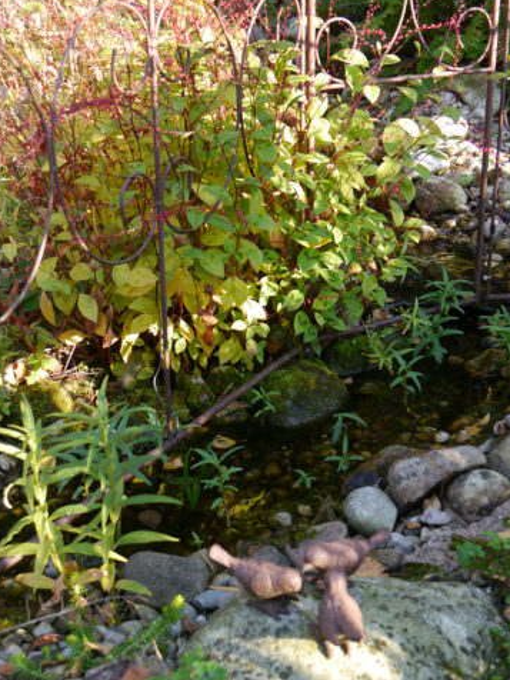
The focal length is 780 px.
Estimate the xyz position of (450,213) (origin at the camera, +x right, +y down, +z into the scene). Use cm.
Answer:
(133, -86, 532)

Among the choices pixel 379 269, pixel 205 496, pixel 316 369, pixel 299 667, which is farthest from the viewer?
pixel 379 269

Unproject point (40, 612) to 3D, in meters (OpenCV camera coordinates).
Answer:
(-0.59, 0.75, 2.16)

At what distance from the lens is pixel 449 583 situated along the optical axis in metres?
2.09

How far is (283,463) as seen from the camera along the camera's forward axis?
10.5 feet

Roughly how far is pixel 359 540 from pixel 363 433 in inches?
55.4

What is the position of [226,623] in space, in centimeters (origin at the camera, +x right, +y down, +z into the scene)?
(-7, 67, 186)

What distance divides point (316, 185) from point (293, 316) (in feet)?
2.47

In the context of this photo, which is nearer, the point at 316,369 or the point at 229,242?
the point at 229,242

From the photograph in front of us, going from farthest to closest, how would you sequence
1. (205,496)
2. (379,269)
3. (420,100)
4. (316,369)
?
(420,100) → (379,269) → (316,369) → (205,496)

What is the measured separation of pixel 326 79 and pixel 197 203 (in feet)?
2.29

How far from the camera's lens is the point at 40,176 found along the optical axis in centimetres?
313

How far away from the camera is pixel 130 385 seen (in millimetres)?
3454

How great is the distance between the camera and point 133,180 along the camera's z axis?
10.2ft

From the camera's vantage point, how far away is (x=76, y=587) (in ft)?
7.13

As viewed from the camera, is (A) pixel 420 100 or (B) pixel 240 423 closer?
(B) pixel 240 423

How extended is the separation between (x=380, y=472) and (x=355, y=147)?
135cm

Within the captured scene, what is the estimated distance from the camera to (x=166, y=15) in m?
3.05

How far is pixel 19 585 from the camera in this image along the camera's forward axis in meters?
2.42

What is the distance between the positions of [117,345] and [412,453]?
1.42 m

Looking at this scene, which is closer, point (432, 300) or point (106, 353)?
point (106, 353)

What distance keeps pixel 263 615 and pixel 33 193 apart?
204 centimetres

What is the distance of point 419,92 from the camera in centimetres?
654
